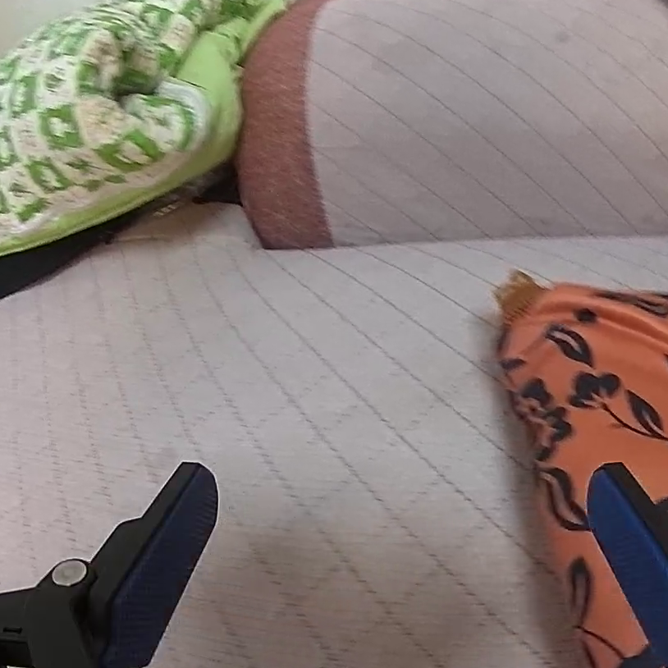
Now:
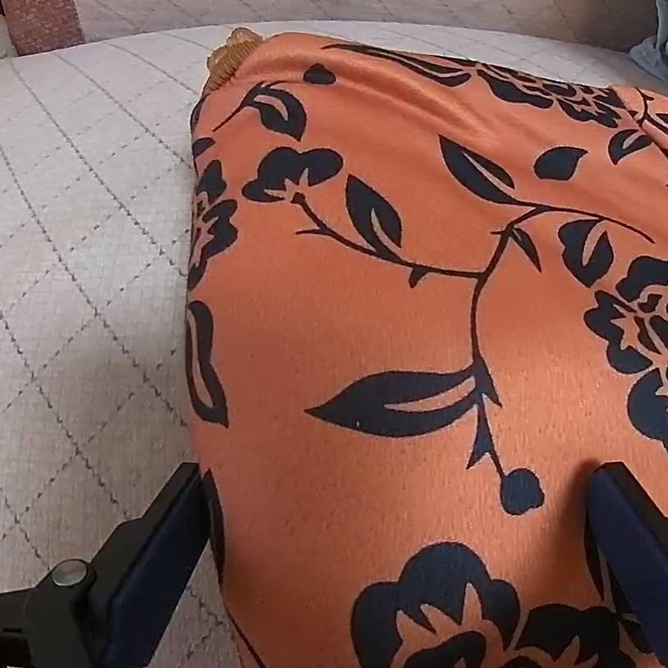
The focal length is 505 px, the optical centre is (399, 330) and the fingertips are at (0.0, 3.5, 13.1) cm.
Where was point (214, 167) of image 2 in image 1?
[536, 382]
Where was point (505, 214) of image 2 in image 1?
out of view
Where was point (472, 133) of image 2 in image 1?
out of view
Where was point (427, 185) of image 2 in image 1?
[666, 390]
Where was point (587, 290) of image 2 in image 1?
out of view
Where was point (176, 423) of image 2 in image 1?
[513, 545]
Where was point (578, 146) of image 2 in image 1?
out of view
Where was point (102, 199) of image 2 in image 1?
[421, 392]
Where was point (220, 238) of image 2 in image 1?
[561, 430]
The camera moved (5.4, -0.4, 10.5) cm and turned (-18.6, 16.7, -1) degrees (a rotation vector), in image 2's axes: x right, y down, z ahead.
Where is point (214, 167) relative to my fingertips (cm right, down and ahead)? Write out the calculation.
Match in image 1: (536, 382)
Lens distortion: too large to triangulate
Depth by eye ≈ 14.5 cm
Right of the camera ≈ -5.8 cm
Down from the camera ≈ -5.1 cm
Offset = (right, down, depth) − fingertips = (-5.8, -5.1, 14.5) − (0.0, 3.5, 13.1) = (-5.8, -8.6, 1.4) cm
Between the fingers? no
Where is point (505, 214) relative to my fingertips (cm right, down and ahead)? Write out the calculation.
Match in image 1: out of view, so can't triangulate
Depth by eye ≈ 14.4 cm
Right of the camera = (x − centre x) × depth / focal length = (505 − 399) × 14.4 / 505 = 3.0 cm
Down from the camera = (y − centre y) × depth / focal length = (214 − 330) × 14.4 / 505 = -3.3 cm
Offset = (right, down, depth) − fingertips = (3.0, -3.3, 14.4) − (0.0, 3.5, 13.1) = (3.0, -6.8, 1.3) cm
Between the fingers? no
